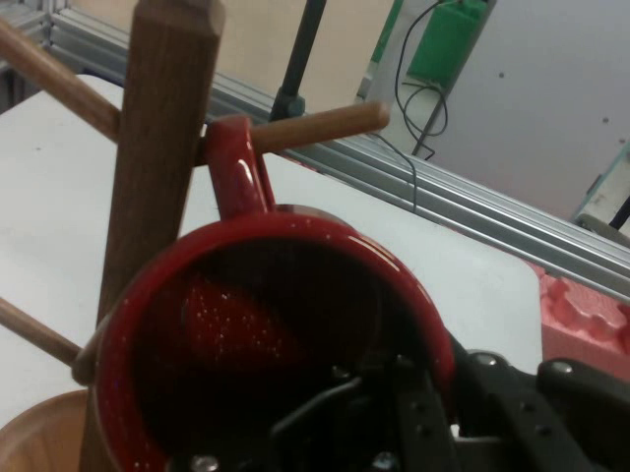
Out of the surface at [592, 295] and the surface at [359, 30], closest to the camera is the surface at [359, 30].
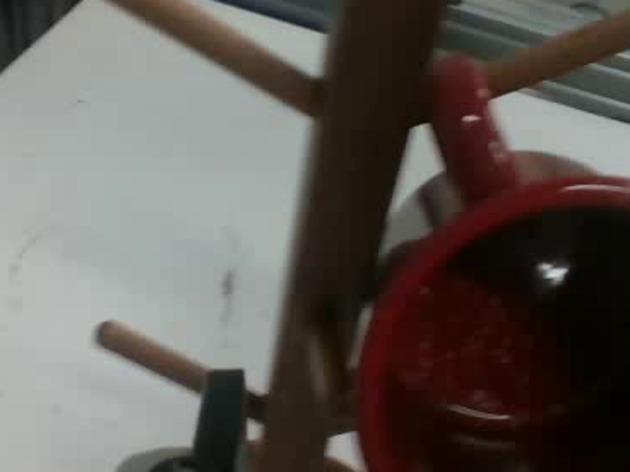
Out of the surface at [79, 241] and the surface at [500, 272], closest to the camera is the surface at [500, 272].
